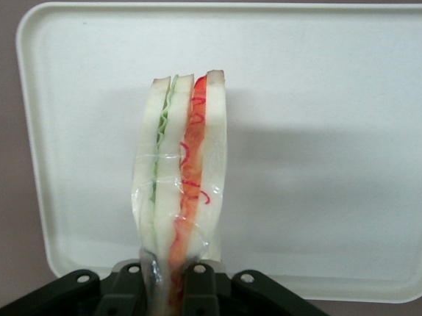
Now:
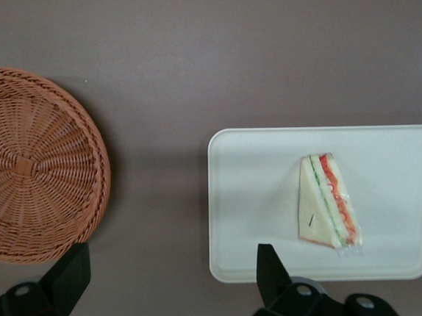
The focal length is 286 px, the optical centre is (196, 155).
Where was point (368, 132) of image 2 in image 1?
[339, 23]
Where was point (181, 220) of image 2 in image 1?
[1, 178]
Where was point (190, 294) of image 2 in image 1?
hidden
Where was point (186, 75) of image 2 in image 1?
out of view
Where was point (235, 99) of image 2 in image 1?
out of view
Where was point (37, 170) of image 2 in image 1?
out of view
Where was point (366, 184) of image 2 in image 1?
[329, 130]
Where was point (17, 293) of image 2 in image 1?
on the gripper
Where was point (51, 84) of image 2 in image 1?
out of view
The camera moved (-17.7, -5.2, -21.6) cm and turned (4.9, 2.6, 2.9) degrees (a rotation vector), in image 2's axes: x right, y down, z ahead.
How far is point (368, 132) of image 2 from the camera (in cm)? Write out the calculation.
In image 1: (339, 23)
Lens distortion: small
Corrected for the turn = (339, 23) rotated by (-4.9, -2.6, -2.9) degrees = (313, 48)
Disparity in y = 48 - 132 = -84 px
Pixels from centre = 48 - 155 = -107 px
Depth = (focal length * move down - pixels from centre * move ahead) / disparity = (286 * (-5.2) - (-107) * (-21.6)) / (-84) = (-1487.2 - 2311.2) / (-84) = -3798.4 / (-84) = 45.2 cm
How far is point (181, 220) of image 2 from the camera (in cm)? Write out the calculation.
In image 1: (1, 178)
Lens distortion: small
Corrected for the turn = (1, 178) rotated by (-4.9, -2.6, -2.9) degrees = (-19, 215)
Disparity in x = -19 - 181 = -200 px
Pixels from centre = -19 - 196 = -215 px
Depth = (focal length * move right - pixels from centre * move ahead) / disparity = (286 * (-17.7) - (-215) * (-21.6)) / (-200) = (-5062.2 - 4644) / (-200) = -9706.2 / (-200) = 48.5 cm
